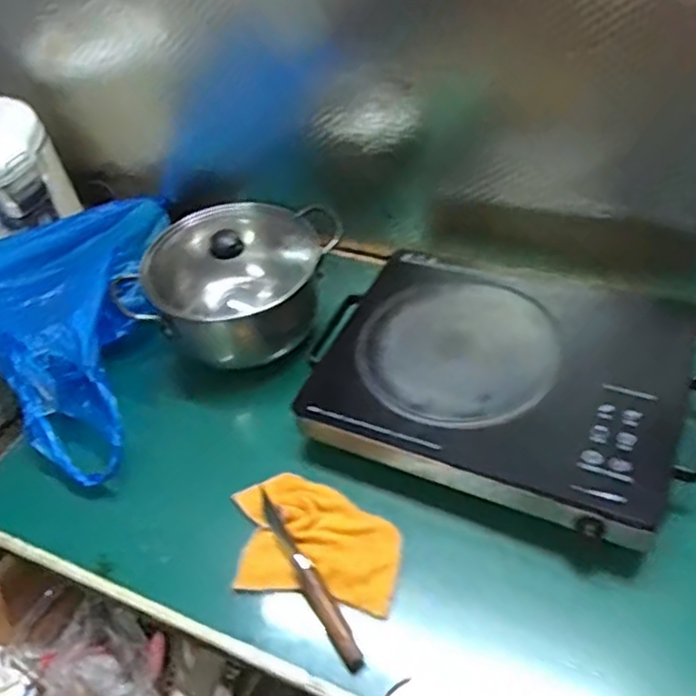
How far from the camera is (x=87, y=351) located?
816 mm

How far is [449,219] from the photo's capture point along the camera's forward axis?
96.8cm

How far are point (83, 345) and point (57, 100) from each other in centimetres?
50.7

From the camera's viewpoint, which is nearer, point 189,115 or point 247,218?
point 247,218

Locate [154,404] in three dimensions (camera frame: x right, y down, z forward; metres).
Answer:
(-0.252, 0.074, 0.885)

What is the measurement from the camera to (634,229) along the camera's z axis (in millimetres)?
848

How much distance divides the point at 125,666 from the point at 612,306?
74.1cm

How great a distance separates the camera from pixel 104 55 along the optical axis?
1012 millimetres

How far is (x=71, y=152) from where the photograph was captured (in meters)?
1.190

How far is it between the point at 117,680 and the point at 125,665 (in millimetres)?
17

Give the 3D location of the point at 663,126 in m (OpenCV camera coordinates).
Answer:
(0.353, -0.248, 0.763)

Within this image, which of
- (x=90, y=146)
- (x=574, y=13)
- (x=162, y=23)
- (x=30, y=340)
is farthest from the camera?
(x=90, y=146)

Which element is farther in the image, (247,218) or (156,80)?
(156,80)

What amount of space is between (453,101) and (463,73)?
0.036 meters

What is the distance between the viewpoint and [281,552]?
0.710m

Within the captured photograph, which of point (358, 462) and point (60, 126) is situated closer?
point (358, 462)

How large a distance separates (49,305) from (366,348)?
41.5 centimetres

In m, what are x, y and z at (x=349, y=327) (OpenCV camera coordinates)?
(0.002, -0.025, 0.847)

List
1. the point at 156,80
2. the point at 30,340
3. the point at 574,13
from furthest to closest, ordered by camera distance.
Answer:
the point at 156,80 > the point at 30,340 > the point at 574,13

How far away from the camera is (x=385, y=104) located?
914 mm

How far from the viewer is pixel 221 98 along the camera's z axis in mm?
1108

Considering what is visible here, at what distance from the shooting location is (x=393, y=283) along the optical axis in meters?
0.912

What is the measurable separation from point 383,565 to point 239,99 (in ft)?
2.582
